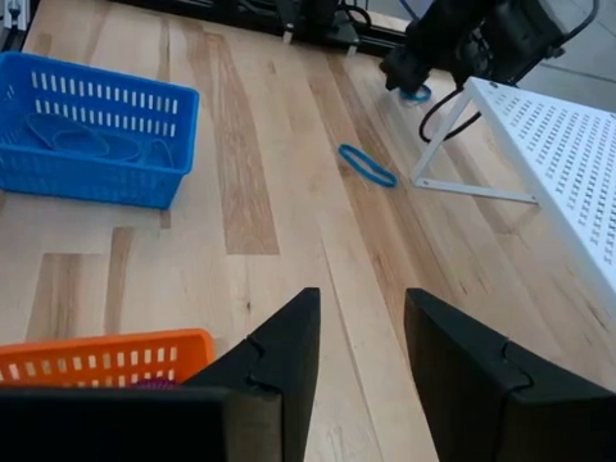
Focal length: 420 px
Tell me which of the surface at <556, 179> and the surface at <213, 380> is more distant from the lens. Reply in plain English.
That would be the surface at <556, 179>.
Tell me: the surface at <277, 365> or the orange basket near <54, 356>, which is nearer the camera? Reply in plain English.
The closer one is the surface at <277, 365>.
When you look at this photo, can you tell me which of the two, the surface at <41, 177> or the surface at <377, 25>, is positioned farther away from the camera that took it? Reply in plain English.
That would be the surface at <377, 25>.
How much depth separates the surface at <216, 297> from the surface at <298, 112>? Reply in plain English.
Around 19.5 cm deeper.
Can you measure the surface at <298, 112> to the orange basket near <54, 356>? Reply in plain English.
They're about 38.7 cm apart.
